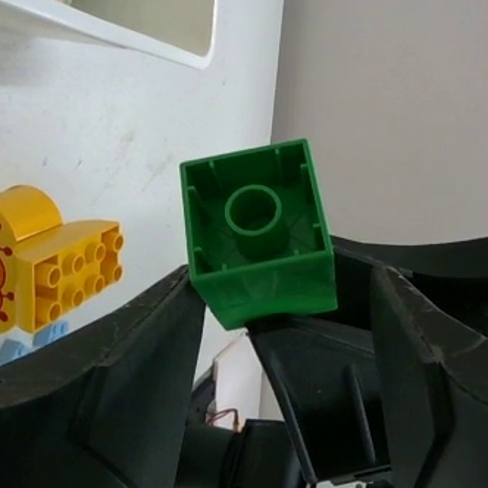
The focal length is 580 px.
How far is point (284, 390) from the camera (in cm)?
17.9
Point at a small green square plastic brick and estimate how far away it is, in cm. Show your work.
Pixel: (260, 252)
Edges: (239, 152), (271, 313)
Size in the image = sqrt((271 - 239)^2 + (313 - 152)^2) = 164 px
True size ≈ 4.3 cm
Depth = focal length * true size / size in the image = 580 * 4.3 / 164 = 15.2 cm
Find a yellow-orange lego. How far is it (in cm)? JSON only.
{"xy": [25, 266], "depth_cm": 22.5}
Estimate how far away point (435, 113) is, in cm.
73.4
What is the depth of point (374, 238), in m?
0.772
